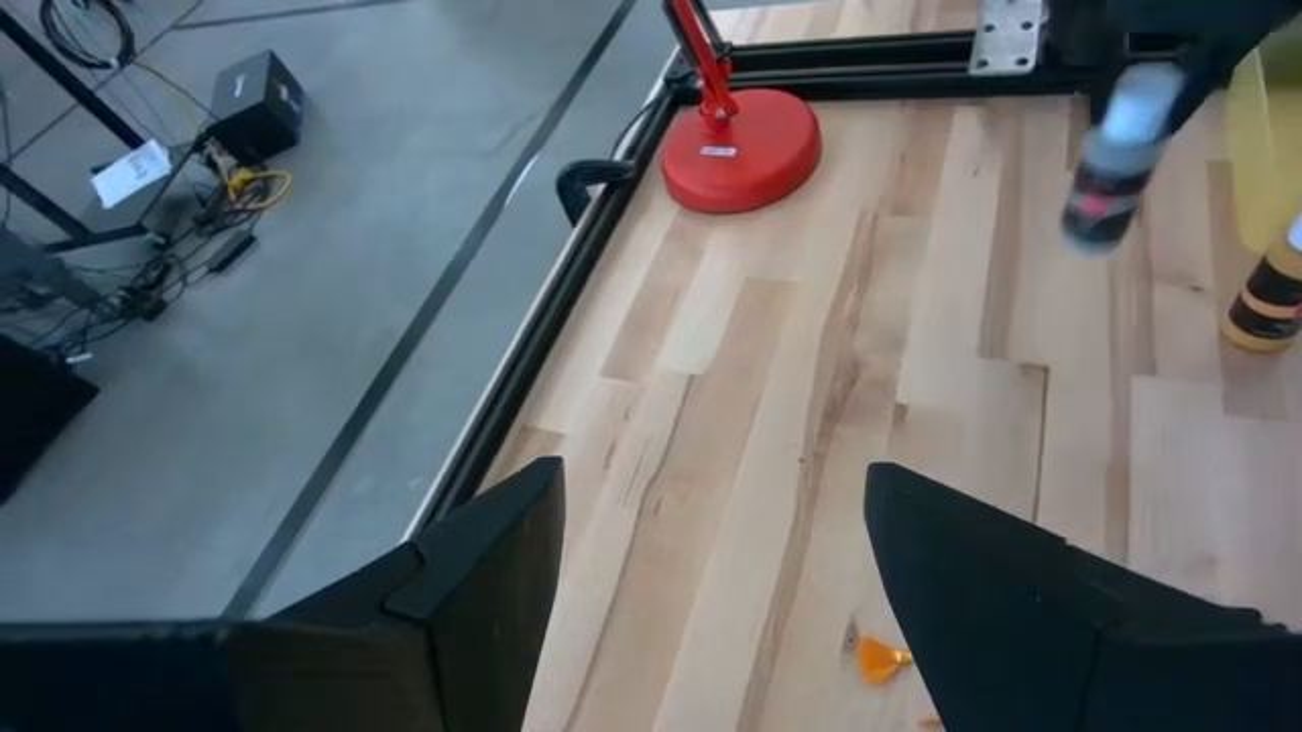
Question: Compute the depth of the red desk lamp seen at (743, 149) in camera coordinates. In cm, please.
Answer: Approximately 58.2 centimeters.

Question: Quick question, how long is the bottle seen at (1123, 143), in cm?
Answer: Approximately 10.0 centimeters.

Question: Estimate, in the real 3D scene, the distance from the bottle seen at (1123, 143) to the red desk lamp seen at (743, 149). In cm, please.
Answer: Approximately 32.2 centimeters.

